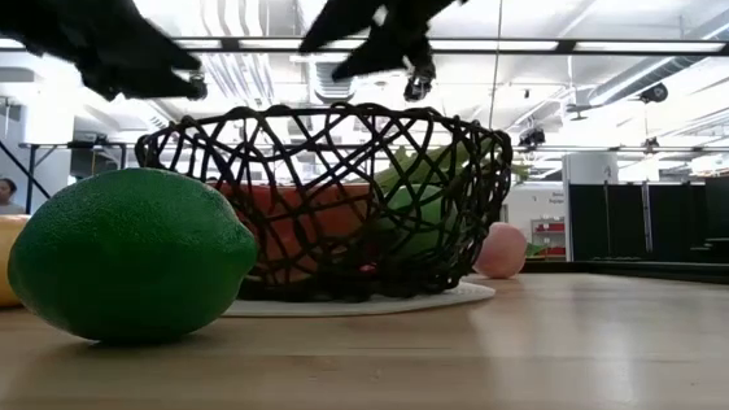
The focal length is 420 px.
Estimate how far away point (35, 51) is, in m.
0.375
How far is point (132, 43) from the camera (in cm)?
34.0
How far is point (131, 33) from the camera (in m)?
0.341
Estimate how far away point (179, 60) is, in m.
0.357
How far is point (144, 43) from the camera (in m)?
0.343
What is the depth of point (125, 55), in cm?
33.2
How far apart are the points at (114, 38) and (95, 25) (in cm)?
1.8
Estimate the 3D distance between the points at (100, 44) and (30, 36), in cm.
8.9
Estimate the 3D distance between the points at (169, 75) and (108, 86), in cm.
6.5
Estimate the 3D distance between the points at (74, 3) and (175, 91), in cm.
14.5
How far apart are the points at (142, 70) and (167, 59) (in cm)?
9.6
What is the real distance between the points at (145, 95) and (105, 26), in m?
0.121
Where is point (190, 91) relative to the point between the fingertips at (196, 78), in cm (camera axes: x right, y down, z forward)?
-1.7, 0.3, 3.3
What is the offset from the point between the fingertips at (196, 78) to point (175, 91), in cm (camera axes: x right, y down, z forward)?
-3.0, 0.4, 2.9
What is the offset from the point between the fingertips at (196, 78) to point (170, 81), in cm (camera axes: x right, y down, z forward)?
-3.6, -0.6, 2.9
